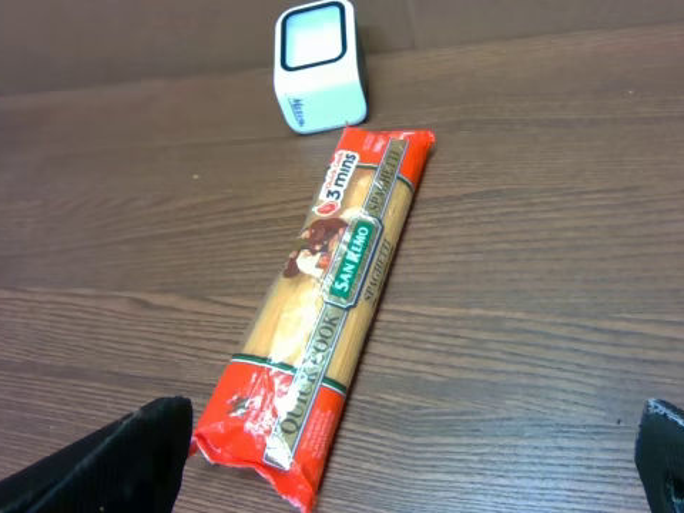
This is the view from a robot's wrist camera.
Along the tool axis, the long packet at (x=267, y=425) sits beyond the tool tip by 12.7 cm.
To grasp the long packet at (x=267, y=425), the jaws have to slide left.
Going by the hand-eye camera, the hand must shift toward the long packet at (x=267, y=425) down.
